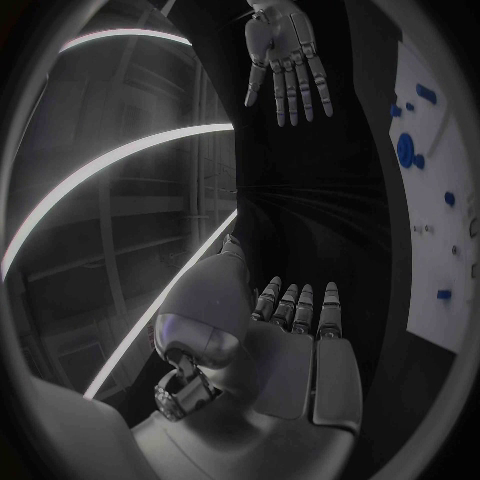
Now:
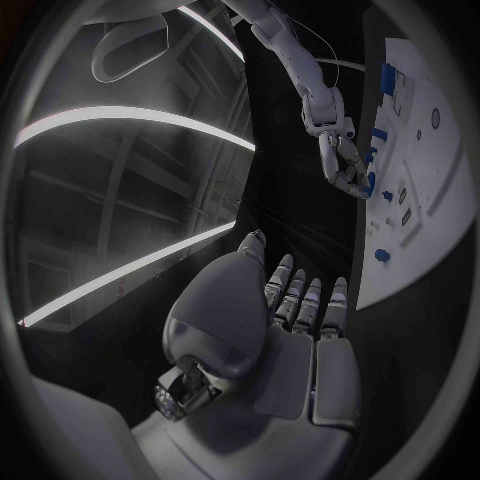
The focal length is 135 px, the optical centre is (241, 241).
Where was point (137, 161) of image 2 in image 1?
[121, 204]
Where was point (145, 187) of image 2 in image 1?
[138, 223]
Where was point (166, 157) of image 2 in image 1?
[148, 183]
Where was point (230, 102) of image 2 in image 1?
[192, 92]
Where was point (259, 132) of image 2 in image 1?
[231, 107]
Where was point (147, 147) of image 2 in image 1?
[126, 185]
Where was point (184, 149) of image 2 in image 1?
[162, 164]
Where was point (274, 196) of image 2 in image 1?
[269, 169]
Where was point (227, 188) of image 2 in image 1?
[218, 178]
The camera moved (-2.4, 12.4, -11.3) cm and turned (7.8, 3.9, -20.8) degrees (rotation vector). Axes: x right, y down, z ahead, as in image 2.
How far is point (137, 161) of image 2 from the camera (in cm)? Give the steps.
In image 1: (121, 204)
Lens distortion: too large to triangulate
Depth ≈ 150.4 cm
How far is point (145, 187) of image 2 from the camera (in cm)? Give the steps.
In image 1: (138, 223)
Lens distortion: too large to triangulate
Depth ≈ 172.2 cm
